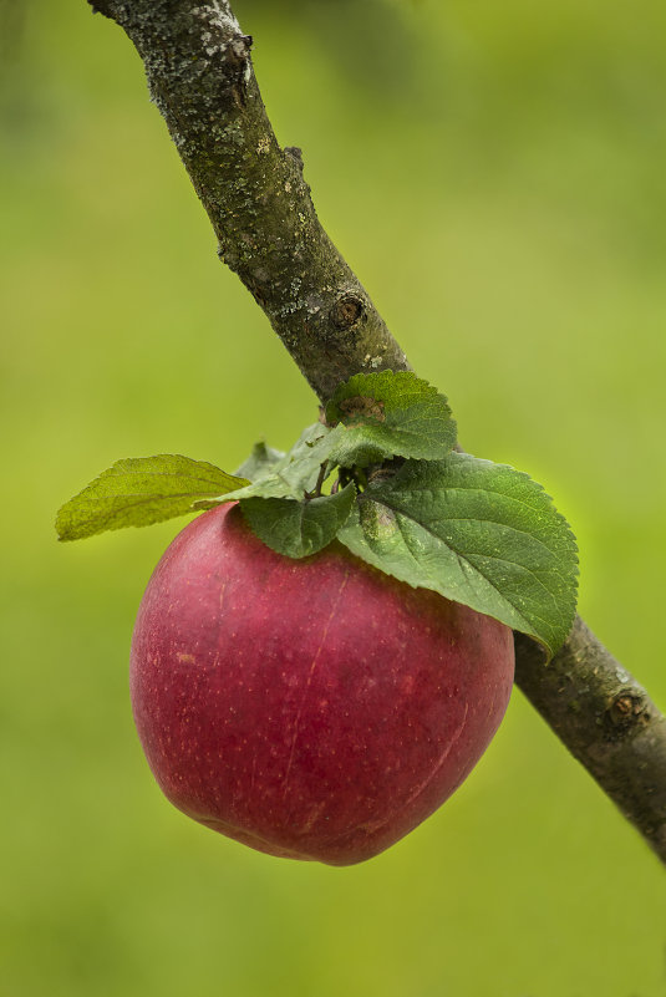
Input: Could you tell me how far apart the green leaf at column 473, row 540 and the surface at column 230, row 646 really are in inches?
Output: Roughly 2.1 inches
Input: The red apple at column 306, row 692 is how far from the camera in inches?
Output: Roughly 12.8 inches
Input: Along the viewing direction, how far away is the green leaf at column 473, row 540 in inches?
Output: Roughly 13.2 inches
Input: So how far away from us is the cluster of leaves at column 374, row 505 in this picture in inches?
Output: Roughly 13.5 inches
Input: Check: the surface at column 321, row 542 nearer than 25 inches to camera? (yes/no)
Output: Yes
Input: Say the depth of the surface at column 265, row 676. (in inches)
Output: Roughly 12.8 inches
